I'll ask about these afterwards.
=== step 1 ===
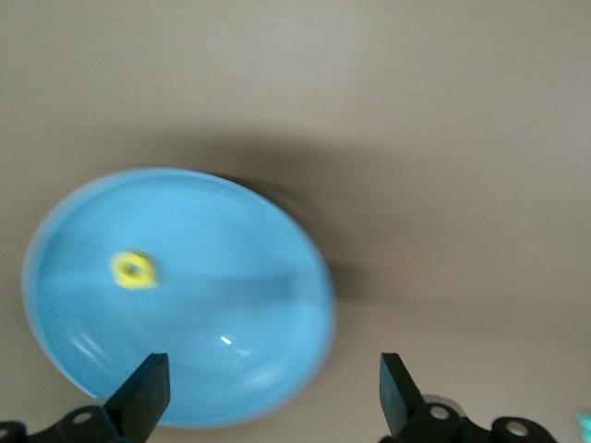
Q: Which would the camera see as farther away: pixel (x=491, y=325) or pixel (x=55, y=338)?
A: pixel (x=491, y=325)
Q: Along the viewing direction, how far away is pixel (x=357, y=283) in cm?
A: 26.3 cm
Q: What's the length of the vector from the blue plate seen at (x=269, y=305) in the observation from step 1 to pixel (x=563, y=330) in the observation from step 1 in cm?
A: 23.8 cm
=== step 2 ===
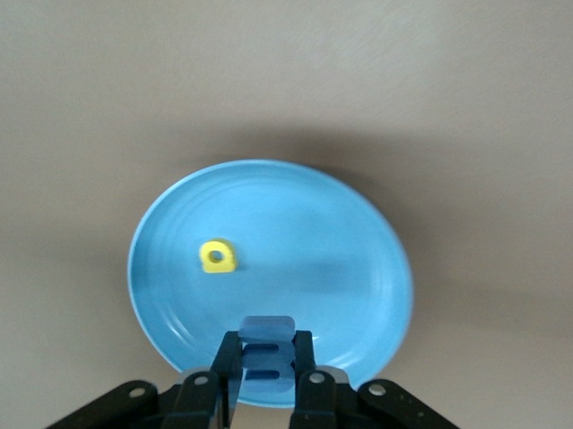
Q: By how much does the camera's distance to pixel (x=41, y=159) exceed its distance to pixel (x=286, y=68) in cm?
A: 3.9 cm
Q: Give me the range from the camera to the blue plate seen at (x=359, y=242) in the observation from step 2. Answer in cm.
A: 23.9 cm
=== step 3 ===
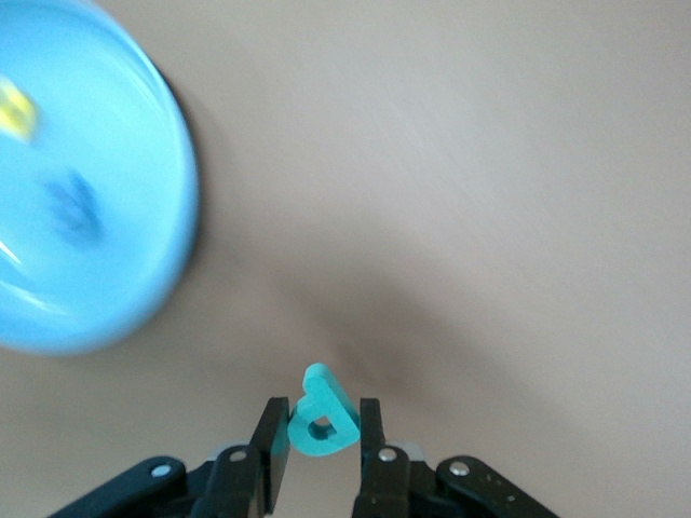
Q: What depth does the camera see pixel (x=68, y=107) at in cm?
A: 24.3 cm
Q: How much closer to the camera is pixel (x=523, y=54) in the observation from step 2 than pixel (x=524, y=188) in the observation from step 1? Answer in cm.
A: 4.5 cm
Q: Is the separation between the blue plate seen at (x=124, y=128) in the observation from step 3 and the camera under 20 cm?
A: no
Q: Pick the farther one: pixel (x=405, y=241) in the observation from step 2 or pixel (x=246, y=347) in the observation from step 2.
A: pixel (x=405, y=241) in the observation from step 2
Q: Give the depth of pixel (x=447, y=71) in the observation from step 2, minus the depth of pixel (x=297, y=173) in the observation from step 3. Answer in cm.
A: -3.3 cm
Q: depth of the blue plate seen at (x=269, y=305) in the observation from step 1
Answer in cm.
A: 25.8 cm
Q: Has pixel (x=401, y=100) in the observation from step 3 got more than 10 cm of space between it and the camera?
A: yes
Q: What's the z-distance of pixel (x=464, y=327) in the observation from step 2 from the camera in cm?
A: 26.0 cm
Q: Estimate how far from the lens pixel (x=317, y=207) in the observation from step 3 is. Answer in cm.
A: 24.0 cm
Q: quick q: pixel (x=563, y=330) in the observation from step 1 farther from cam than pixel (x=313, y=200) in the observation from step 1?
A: yes
